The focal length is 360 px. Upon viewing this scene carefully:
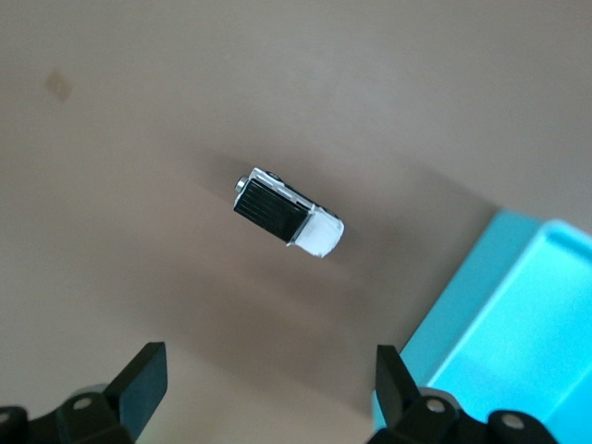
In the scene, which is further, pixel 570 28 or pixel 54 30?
pixel 54 30

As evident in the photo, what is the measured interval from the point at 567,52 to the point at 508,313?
0.30m

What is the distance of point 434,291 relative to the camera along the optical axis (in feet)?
1.47

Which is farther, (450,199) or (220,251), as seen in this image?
(220,251)

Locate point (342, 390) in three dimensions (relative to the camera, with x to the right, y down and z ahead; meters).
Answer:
(0.062, 0.232, 0.494)

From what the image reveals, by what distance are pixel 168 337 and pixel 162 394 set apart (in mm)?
383

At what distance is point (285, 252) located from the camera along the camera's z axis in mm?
449

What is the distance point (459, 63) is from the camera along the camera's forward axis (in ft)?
1.25

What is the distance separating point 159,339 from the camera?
1.628ft

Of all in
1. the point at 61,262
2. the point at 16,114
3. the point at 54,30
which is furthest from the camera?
the point at 61,262

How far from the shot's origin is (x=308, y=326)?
473 mm

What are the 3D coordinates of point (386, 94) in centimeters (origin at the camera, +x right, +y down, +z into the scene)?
(9.7, -14.2, 39.4)

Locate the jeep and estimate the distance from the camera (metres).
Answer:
(287, 213), 0.375 metres

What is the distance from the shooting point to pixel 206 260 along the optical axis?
460 millimetres

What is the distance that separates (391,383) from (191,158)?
1.215 feet

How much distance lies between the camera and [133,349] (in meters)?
0.50

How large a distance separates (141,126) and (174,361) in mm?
321

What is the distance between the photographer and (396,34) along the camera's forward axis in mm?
378
